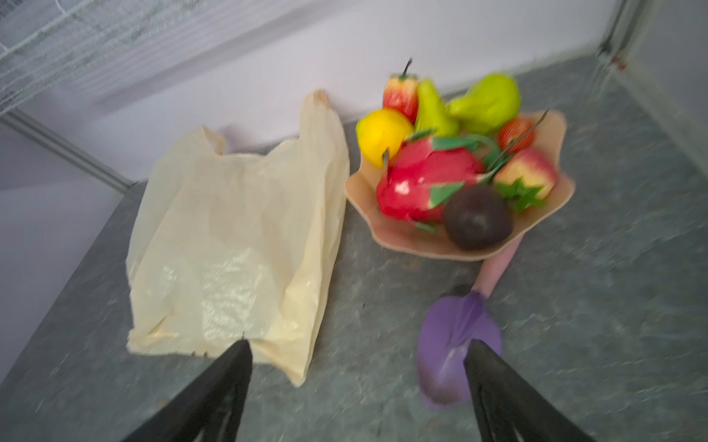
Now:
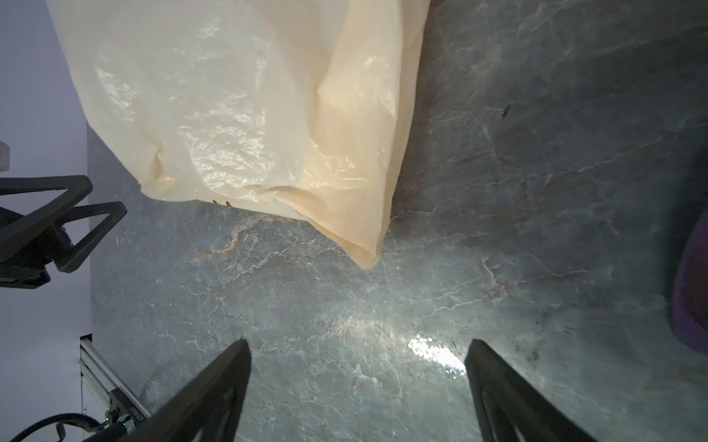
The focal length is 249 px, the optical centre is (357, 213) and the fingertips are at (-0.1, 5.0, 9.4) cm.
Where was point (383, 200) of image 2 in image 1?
[309, 344]
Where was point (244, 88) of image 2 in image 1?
[248, 285]
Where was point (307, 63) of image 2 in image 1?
[282, 278]
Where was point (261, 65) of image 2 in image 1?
[260, 276]
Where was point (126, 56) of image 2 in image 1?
[186, 263]
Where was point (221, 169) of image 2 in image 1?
[219, 327]
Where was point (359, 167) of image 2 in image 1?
[300, 327]
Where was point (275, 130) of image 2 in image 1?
[259, 307]
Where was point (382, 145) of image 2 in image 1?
[311, 317]
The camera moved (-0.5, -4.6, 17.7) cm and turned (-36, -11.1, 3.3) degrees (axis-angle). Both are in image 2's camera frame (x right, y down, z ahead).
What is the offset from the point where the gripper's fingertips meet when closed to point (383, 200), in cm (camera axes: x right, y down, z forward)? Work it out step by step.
Same point in image 1: (309, 344)
Lens distortion: small, but non-square pixels can throw off triangulation
Depth ≈ 13.2 cm
Right of the camera = (x − centre x) × depth / focal length = (383 − 357) × 13.2 / 249 = 1.4 cm
Down from the camera = (y − centre y) × depth / focal length = (200 − 213) × 13.2 / 249 = -0.7 cm
Offset = (right, down, depth) − fingertips = (1.4, -0.7, 13.2) − (-0.1, 5.0, 9.4) = (1.5, -5.7, 3.8) cm
Is that point where the fingertips would close? no
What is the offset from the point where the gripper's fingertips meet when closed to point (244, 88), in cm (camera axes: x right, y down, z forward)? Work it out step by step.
Same point in image 1: (248, 285)
Lens distortion: small
Without the rotation = (248, 285) rotated by (36, 11.1, -3.3) degrees = (301, 128)
Shift in x = 301 − 244 = 57 px
Pixels from centre = 301 − 357 = -56 px
Depth = (focal length × move right − pixels from centre × move ahead) / shift = (249 × (-0.5) − (-56) × 17.7) / 57 = (-124.5 − (-991.2)) / 57 = 866.7 / 57 = 15.2 cm
Right of the camera ≈ -6.9 cm
Down from the camera ≈ -7.2 cm
Offset = (right, down, depth) − fingertips = (-6.9, -7.2, 15.2) − (-0.1, 5.0, 9.4) = (-6.8, -12.2, 5.8) cm
Is that point where the fingertips would close? no
